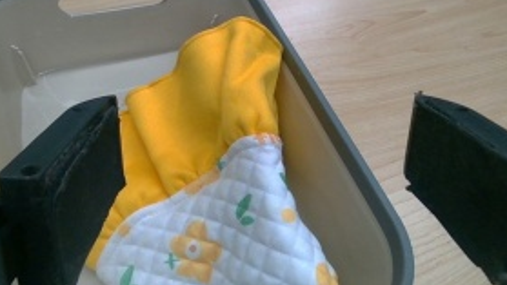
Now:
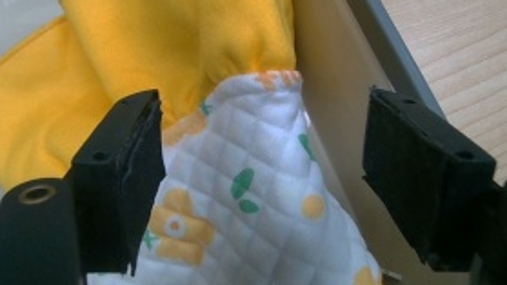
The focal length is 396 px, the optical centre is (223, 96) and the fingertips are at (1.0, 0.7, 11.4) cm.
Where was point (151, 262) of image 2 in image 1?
[172, 280]
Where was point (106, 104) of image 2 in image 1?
[149, 168]
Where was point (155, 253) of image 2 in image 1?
[176, 272]
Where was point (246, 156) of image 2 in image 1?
[247, 187]
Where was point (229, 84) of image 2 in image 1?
[238, 143]
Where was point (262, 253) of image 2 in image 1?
[255, 252]
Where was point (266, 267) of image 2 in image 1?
[258, 263]
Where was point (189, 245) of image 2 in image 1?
[202, 265]
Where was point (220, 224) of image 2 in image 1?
[227, 242]
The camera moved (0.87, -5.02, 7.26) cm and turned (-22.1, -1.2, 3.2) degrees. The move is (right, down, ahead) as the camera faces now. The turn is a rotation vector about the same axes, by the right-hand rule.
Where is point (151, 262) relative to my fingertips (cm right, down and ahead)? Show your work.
Same point in image 1: (172, 280)
Lens distortion: small
With the camera's turn undone = (172, 280) rotated by (22.1, 1.2, -3.2) degrees = (190, 117)
Parallax in y = 117 - 262 = -145 px
Pixels from centre = 117 - 96 = 21 px
Depth = (focal length * move down - pixels from centre * move ahead) / parallax = (396 * (-5.02) - 21 * 7.26) / (-145) = (-1987.92 - 152.46) / (-145) = -2140.38 / (-145) = 14.8 cm
Right of the camera = (x - centre x) * depth / focal length = (151 - 223) * 14.8 / 396 = -2.7 cm
Down from the camera = (y - centre y) * depth / focal length = (262 - 96) * 14.8 / 396 = 6.2 cm
Offset = (right, down, depth) - fingertips = (-2.7, 6.2, 14.8) - (1.0, 0.7, 11.4) = (-3.7, 5.5, 3.4) cm
Is that point where the fingertips would close? no
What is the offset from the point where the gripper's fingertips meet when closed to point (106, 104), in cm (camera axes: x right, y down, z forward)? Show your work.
Same point in image 1: (149, 168)
Lens distortion: small
With the camera's turn undone = (149, 168) rotated by (22.1, 1.2, -3.2) degrees = (157, 17)
Parallax in y = 17 - 104 = -87 px
Pixels from centre = 17 - 96 = -79 px
Depth = (focal length * move down - pixels from centre * move ahead) / parallax = (396 * (-5.02) - (-79) * 7.26) / (-87) = (-1987.92 - (-573.54)) / (-87) = -1414.38 / (-87) = 16.3 cm
Right of the camera = (x - centre x) * depth / focal length = (106 - 223) * 16.3 / 396 = -4.8 cm
Down from the camera = (y - centre y) * depth / focal length = (104 - 96) * 16.3 / 396 = 0.3 cm
Offset = (right, down, depth) - fingertips = (-4.8, 0.3, 16.3) - (1.0, 0.7, 11.4) = (-5.8, -0.4, 4.9) cm
Is that point where the fingertips would close? no
